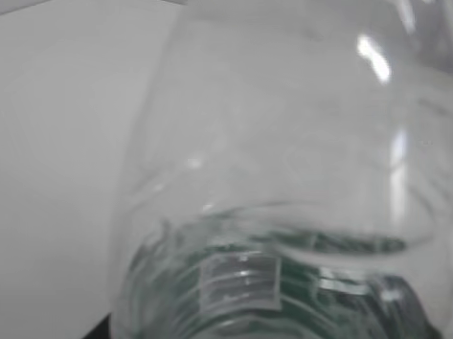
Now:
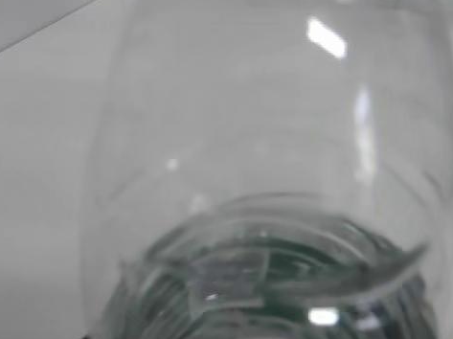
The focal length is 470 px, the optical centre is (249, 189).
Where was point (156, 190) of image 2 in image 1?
[116, 167]
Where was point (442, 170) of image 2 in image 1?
[375, 191]
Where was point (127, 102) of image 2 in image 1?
[94, 86]
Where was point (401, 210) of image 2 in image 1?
[337, 217]
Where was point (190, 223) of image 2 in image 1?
[146, 200]
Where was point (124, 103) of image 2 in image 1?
[90, 86]
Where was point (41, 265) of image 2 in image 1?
out of view
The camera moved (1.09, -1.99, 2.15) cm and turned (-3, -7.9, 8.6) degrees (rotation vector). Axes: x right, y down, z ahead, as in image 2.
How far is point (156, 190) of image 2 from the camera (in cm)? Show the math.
In image 1: (116, 167)
Lens distortion: small
Without the rotation = (116, 167) rotated by (3, 7.9, -8.6) degrees = (180, 158)
Disparity in y = 158 − 190 = -32 px
Pixels from centre = 158 − 189 = -31 px
Depth = (focal length × move down − pixels from centre × move ahead) / disparity = (470 × (-1.99) − (-31) × 2.15) / (-32) = (-935.3 − (-66.65)) / (-32) = -868.65 / (-32) = 27.1 cm
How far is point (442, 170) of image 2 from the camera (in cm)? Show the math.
In image 1: (375, 191)
Lens distortion: small
Without the rotation = (375, 191) rotated by (3, 7.9, -8.6) degrees = (445, 141)
Disparity in y = 141 − 170 = -29 px
Pixels from centre = 141 − 189 = -48 px
Depth = (focal length × move down − pixels from centre × move ahead) / disparity = (470 × (-1.99) − (-48) × 2.15) / (-29) = (-935.3 − (-103.2)) / (-29) = -832.1 / (-29) = 28.7 cm
